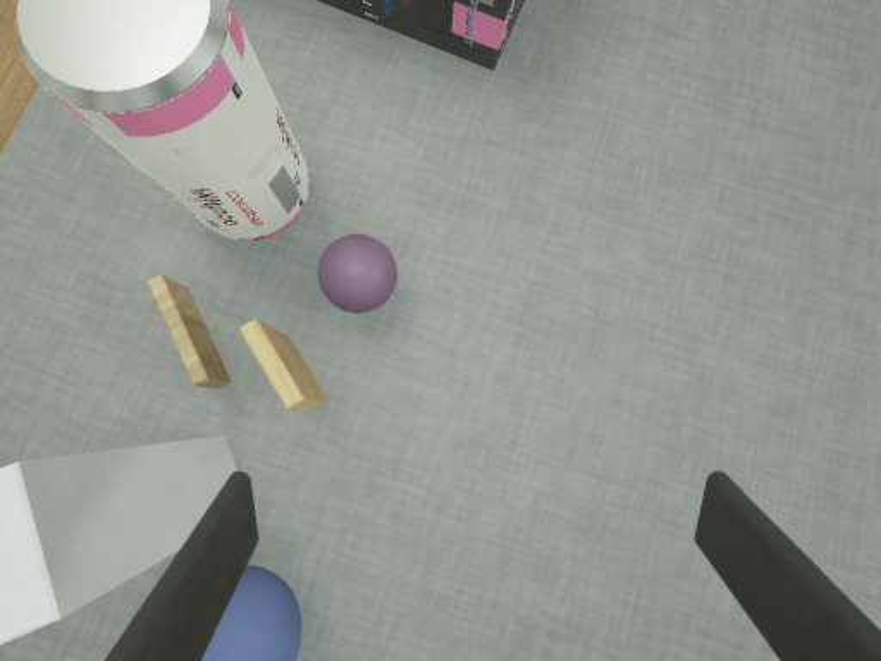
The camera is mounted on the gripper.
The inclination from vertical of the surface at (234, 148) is 0°.
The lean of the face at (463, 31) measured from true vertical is 0°.
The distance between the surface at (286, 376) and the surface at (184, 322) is 70 mm.
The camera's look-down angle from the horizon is 80°.
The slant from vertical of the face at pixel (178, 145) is 0°.
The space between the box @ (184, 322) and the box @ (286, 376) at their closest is 28 mm.
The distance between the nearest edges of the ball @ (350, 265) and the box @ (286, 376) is 28 mm.
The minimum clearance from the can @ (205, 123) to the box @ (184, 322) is 33 mm.
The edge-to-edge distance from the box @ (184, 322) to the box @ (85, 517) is 24 mm.
